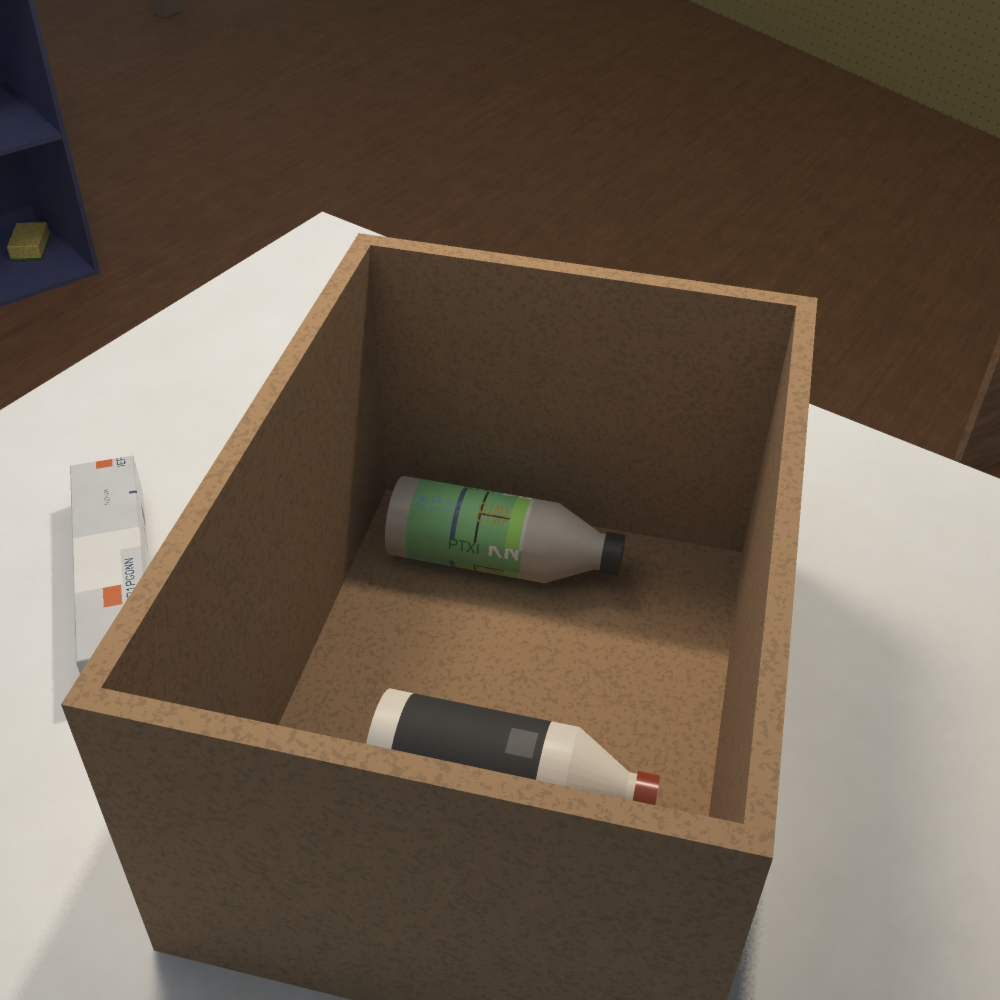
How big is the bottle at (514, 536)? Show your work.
True size: about 16.7 cm
Endpoints: (387, 513), (622, 556)
Size in the image = sqrt((622 - 387)^2 + (556 - 513)^2) = 239 px
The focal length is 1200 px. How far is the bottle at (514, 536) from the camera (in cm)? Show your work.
Depth = focal length * true size / size in the image = 1200 * 16.7 / 239 = 83.8 cm
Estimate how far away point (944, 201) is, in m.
2.92
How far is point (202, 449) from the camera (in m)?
0.97
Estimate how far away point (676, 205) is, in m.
2.88
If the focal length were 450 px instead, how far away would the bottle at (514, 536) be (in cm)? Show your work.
Depth = focal length * true size / size in the image = 450 * 16.7 / 239 = 31.4 cm
